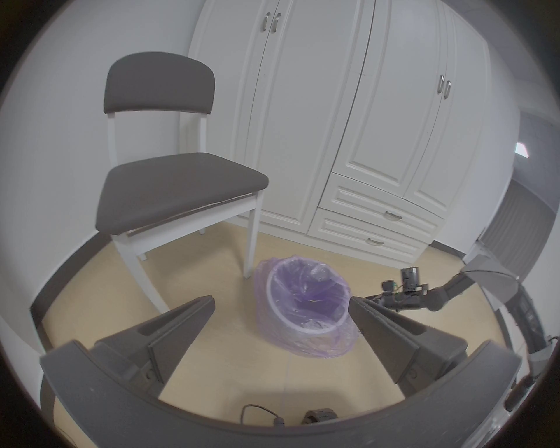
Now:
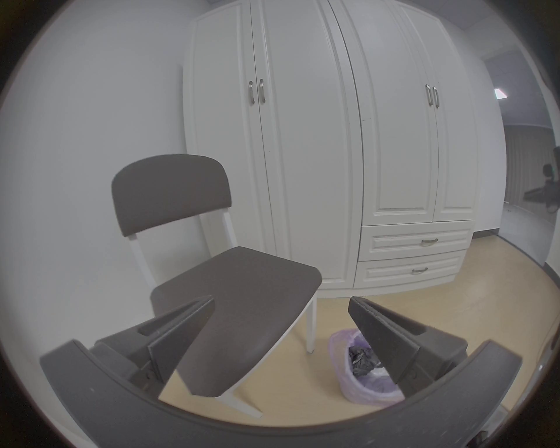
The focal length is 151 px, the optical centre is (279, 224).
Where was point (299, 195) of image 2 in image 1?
[279, 122]
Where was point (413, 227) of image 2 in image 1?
[381, 194]
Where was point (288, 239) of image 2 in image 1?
[257, 163]
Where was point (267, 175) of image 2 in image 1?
[254, 96]
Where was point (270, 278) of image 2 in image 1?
[220, 170]
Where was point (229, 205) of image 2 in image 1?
[208, 112]
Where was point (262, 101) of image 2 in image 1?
[273, 31]
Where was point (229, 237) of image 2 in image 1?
[199, 143]
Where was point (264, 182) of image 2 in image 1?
[249, 101]
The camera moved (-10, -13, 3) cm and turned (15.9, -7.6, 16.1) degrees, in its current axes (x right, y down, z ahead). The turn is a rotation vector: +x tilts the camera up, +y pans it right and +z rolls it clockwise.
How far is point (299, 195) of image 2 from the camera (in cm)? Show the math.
Same point in image 1: (279, 122)
Lens distortion: too large to triangulate
Estimated depth ≈ 62.8 cm
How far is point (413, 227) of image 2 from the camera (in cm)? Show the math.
Same point in image 1: (381, 194)
Lens distortion: too large to triangulate
Estimated depth ≈ 57.1 cm
